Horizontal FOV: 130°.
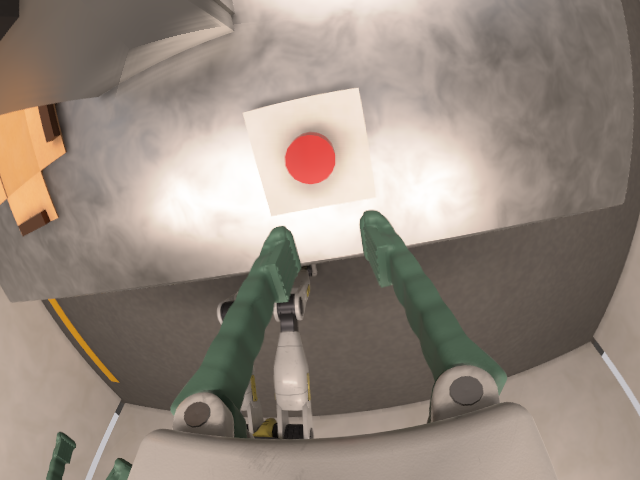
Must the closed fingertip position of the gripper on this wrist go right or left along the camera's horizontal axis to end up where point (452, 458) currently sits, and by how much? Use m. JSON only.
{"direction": "right", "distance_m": 0.019}

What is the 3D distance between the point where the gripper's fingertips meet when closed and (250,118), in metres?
0.173

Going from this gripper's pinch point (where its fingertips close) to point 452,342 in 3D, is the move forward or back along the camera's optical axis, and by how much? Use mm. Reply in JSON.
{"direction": "back", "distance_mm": 99}

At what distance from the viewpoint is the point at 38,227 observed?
332 millimetres

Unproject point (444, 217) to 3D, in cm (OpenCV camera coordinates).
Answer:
(16.1, -2.9, 34.0)

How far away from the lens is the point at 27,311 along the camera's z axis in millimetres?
1543

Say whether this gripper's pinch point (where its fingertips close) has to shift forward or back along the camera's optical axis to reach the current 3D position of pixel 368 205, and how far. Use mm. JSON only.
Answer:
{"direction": "forward", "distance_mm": 159}

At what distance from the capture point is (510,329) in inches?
66.81

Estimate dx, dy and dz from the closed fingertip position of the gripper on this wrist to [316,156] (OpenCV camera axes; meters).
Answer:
(-0.009, -0.080, 0.079)

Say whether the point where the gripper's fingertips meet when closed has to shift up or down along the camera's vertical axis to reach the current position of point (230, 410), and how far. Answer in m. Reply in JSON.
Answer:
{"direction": "down", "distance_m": 0.053}

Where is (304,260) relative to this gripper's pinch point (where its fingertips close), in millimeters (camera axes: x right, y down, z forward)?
(-26, 26, 197)

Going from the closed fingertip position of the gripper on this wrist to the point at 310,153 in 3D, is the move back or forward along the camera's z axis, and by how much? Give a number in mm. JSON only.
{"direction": "forward", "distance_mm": 78}

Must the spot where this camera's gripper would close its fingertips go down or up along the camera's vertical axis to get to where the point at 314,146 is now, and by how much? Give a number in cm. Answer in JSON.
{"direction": "up", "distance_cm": 8.8}

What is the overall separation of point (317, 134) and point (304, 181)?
1.88 inches

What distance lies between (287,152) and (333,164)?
45 millimetres

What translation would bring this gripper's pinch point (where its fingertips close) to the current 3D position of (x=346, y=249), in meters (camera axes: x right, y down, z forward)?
(0.029, 0.011, 0.188)

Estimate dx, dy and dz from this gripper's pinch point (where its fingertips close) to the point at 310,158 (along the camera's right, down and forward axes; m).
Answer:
(-0.015, -0.078, 0.080)

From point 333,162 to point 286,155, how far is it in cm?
4.5

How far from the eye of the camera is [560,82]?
9.44 inches

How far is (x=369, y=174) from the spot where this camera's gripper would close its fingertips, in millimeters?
144
